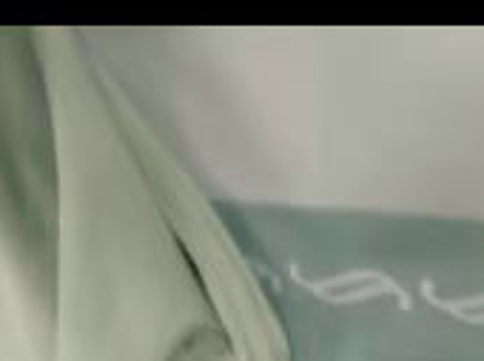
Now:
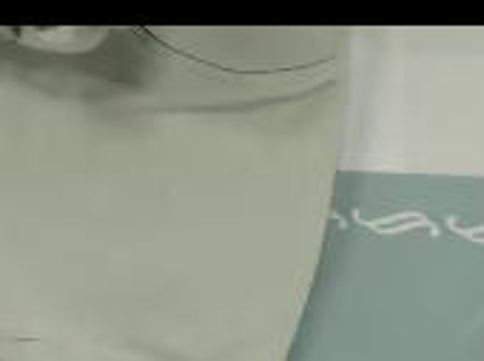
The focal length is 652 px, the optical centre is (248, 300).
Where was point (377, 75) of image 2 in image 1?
out of view
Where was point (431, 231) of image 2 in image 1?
moved
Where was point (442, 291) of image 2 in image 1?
out of view
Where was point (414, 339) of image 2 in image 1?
out of view
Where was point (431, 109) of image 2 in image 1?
out of view
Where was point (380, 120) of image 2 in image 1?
out of view
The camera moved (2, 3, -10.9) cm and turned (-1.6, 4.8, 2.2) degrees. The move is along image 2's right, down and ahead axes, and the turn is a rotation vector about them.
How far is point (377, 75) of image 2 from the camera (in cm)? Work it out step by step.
In image 1: out of view, so can't triangulate
Estimated depth ~ 23.3 cm
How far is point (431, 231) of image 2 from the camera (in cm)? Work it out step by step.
In image 1: it moved, so can't triangulate
Estimated depth ~ 25.2 cm
